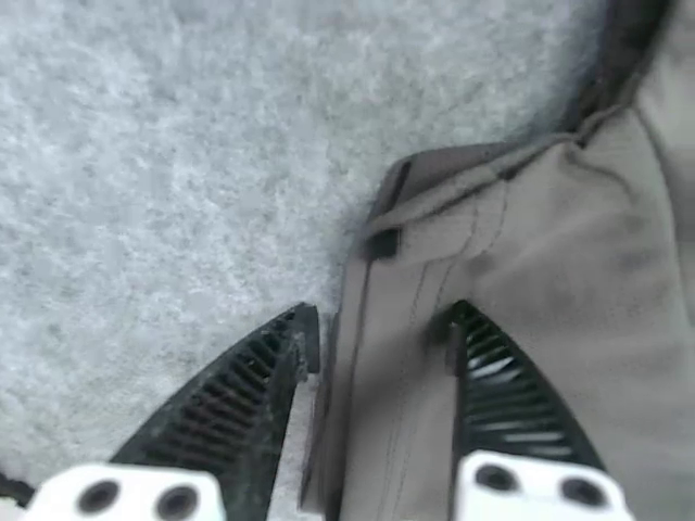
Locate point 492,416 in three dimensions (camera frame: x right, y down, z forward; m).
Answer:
(0.027, 0.029, 0.089)

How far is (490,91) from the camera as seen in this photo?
9.8 centimetres

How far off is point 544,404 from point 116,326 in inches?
3.82

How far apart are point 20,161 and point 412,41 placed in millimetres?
82

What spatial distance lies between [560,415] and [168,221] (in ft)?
0.286

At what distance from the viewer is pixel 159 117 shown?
0.098 meters

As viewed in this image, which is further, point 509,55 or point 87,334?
point 87,334

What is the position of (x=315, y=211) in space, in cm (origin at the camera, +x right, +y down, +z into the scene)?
(-0.6, -1.0, 10.8)

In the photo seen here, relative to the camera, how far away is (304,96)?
0.097 metres

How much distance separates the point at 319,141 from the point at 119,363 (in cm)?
7.6

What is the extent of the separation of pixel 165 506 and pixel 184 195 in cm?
6.0

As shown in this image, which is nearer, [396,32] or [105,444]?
[396,32]

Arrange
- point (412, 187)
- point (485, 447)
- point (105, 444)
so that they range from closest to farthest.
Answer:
1. point (485, 447)
2. point (412, 187)
3. point (105, 444)

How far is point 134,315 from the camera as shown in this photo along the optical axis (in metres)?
0.119

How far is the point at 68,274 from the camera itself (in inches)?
4.47

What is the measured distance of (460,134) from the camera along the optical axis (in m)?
0.101

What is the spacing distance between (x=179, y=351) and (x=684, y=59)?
12.7cm

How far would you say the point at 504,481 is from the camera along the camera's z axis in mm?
77

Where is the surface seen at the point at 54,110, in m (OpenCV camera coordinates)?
(-0.056, -0.028, 0.097)

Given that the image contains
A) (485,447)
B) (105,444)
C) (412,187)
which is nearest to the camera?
(485,447)

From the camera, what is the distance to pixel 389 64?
0.310 feet

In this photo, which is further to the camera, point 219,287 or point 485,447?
point 219,287

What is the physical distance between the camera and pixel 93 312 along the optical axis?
0.118 m
